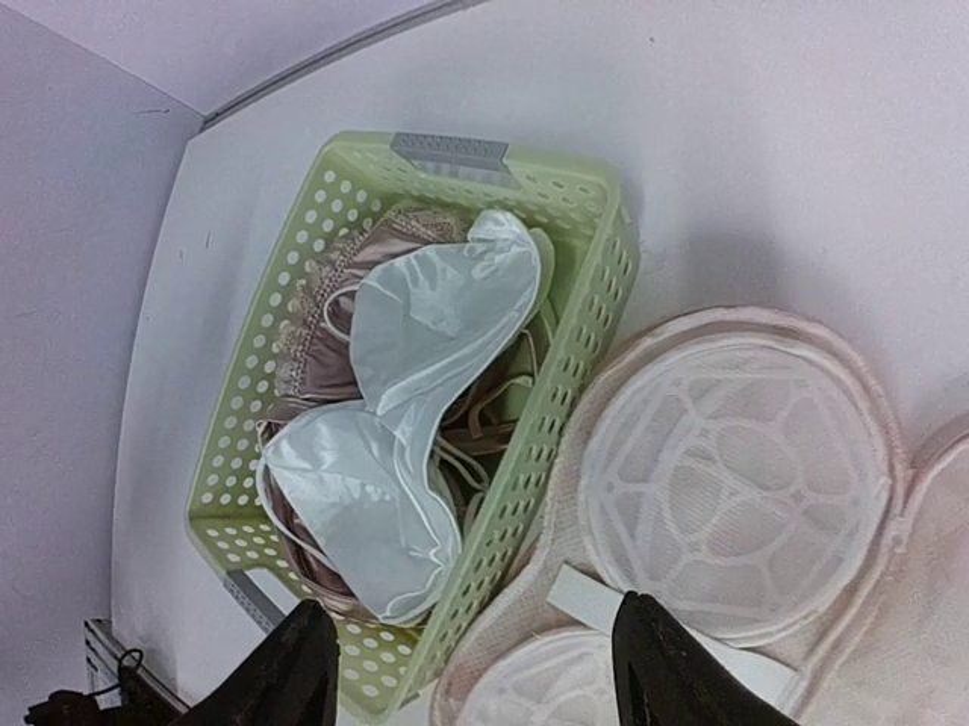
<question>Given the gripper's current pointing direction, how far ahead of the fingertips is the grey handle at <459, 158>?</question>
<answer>0.212 m</answer>
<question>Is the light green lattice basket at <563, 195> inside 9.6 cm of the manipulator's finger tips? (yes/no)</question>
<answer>no</answer>
